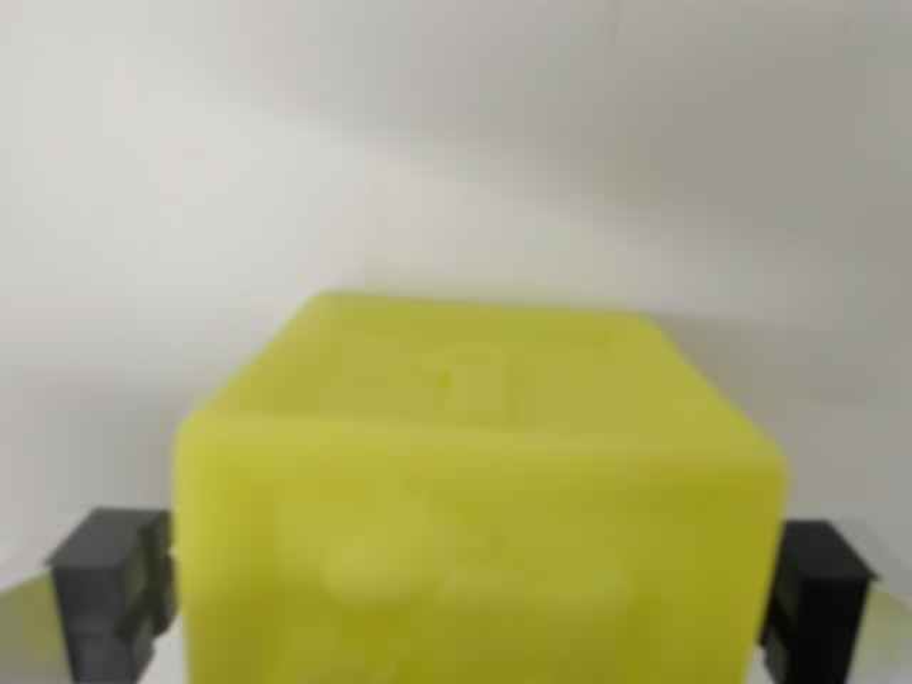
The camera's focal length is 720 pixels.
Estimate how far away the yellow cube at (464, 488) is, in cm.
6.8
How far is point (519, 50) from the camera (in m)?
0.103
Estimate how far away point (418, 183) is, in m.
0.109
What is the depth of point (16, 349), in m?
0.117
